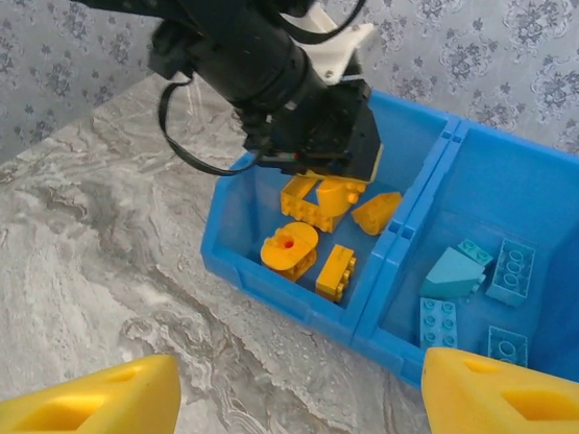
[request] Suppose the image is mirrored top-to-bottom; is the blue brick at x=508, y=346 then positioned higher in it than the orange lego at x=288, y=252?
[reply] yes
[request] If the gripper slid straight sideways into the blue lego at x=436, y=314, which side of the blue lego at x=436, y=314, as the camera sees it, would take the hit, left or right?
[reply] left
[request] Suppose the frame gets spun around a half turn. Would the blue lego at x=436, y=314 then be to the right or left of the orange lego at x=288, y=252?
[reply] left
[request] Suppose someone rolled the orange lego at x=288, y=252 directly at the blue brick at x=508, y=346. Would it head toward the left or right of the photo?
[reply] right
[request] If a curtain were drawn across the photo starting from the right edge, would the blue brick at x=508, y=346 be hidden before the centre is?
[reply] yes
